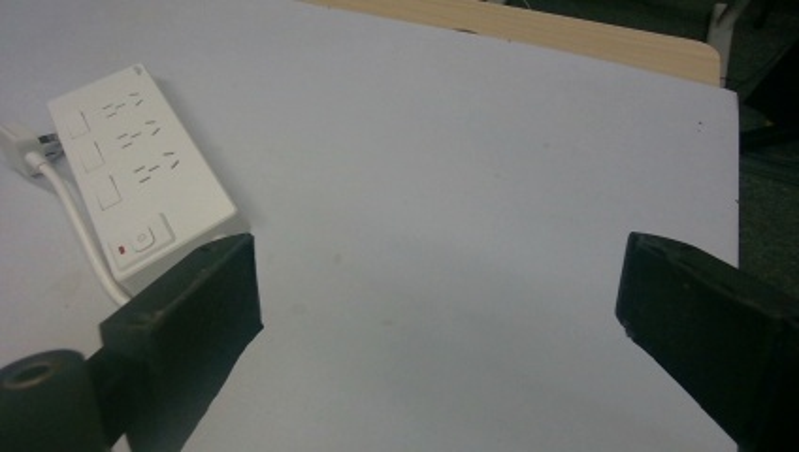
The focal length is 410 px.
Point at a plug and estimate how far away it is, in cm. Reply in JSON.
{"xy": [21, 142], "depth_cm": 31.8}
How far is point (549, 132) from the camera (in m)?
0.327
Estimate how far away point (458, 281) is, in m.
0.265
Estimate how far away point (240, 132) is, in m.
0.352
